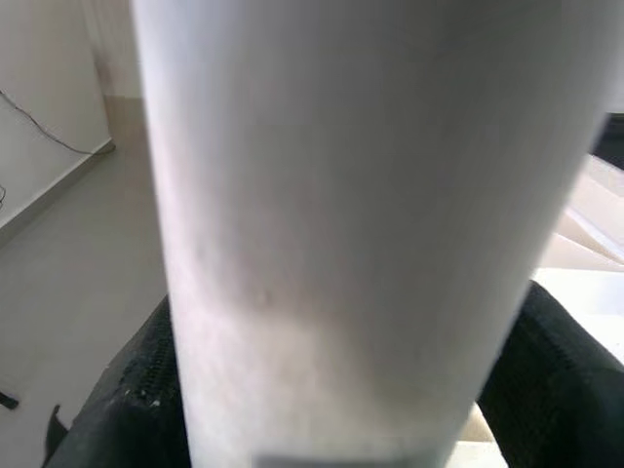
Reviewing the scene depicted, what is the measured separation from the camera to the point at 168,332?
0.067 meters

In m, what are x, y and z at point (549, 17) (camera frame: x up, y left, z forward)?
(0.026, -0.028, 0.046)

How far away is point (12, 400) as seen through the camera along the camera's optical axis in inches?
33.80

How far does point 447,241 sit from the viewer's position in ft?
0.171

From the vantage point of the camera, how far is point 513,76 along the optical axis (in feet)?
0.163

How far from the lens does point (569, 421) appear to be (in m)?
0.059

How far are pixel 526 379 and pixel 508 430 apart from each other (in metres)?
0.010

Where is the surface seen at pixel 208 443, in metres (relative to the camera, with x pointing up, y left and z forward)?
(-0.032, 0.017, 0.060)

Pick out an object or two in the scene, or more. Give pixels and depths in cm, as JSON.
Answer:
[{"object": "leg", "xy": [361, 214], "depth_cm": 5.0}]

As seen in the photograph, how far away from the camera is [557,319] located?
66mm

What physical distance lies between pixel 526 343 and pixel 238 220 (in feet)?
0.169

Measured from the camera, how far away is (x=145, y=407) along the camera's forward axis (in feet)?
0.193

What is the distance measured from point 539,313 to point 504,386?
0.046ft

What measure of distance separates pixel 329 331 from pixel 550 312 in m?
0.040

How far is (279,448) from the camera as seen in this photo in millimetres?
59
